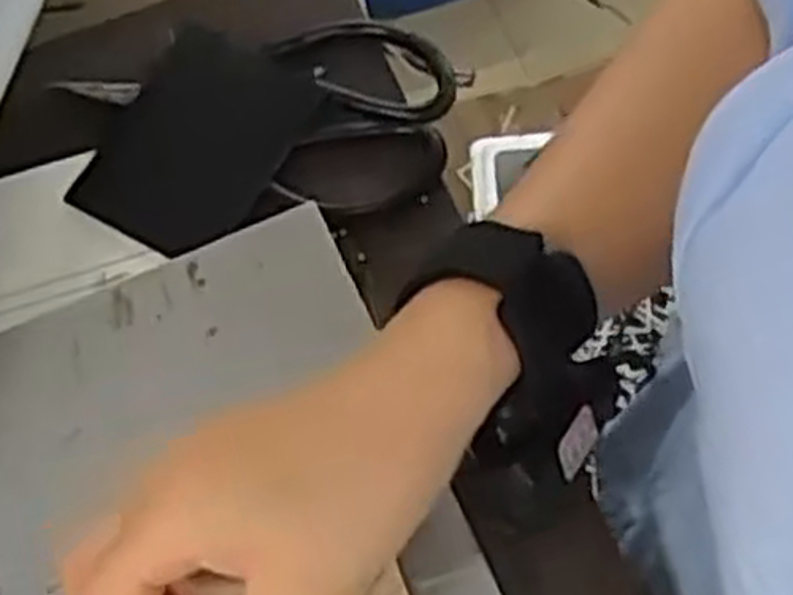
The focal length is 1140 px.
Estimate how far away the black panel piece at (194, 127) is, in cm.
49.9
